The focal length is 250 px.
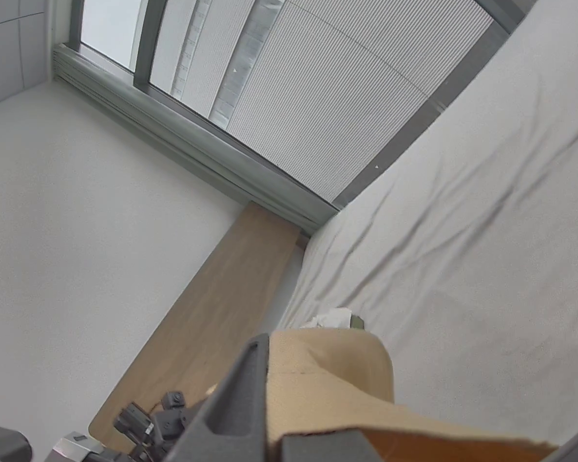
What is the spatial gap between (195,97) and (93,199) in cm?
89.4

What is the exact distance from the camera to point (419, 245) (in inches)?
25.92

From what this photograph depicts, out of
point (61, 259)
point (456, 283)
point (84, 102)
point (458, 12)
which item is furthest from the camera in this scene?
point (84, 102)

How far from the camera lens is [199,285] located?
1.20 meters

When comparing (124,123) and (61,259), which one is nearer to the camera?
(61,259)

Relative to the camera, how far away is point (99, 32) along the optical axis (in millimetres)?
1266

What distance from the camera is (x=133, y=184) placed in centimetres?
134.8

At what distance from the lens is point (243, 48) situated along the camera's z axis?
3.753ft

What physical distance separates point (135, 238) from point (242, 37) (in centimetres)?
122.0

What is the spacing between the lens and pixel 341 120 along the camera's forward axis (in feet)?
4.16

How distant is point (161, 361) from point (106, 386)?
256 millimetres

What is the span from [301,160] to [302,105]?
0.34m

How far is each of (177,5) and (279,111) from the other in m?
0.90

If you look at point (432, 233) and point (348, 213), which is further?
point (348, 213)

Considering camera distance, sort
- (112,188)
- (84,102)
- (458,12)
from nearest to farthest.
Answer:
(458,12)
(112,188)
(84,102)

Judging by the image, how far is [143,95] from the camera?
52.90 inches

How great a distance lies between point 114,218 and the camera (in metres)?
1.18

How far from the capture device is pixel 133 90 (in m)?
1.33

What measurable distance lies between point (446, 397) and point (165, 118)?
174.9cm

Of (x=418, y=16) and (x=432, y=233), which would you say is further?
(x=418, y=16)

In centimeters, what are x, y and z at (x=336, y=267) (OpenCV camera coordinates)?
(20.0, 15.6, 107.2)

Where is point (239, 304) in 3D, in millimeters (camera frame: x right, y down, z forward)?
(-244, 371, 1227)

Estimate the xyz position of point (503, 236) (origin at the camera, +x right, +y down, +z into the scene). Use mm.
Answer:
(426, 20, 420)
